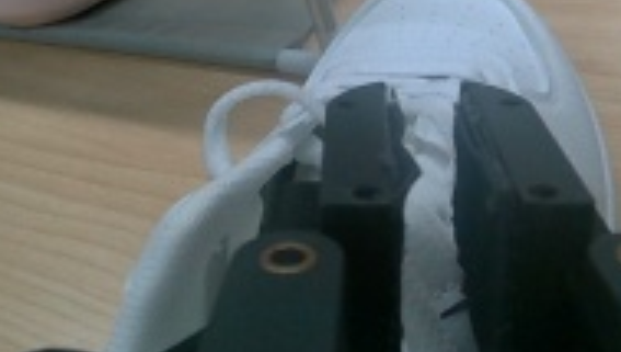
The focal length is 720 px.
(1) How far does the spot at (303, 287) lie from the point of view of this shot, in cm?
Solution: 6.9
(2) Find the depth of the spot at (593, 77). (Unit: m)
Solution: 0.278
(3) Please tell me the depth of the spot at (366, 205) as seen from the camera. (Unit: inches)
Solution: 3.2
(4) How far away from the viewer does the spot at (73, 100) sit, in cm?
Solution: 35.9
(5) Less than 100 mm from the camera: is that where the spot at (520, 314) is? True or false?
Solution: True.
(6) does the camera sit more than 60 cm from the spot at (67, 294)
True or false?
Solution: False.
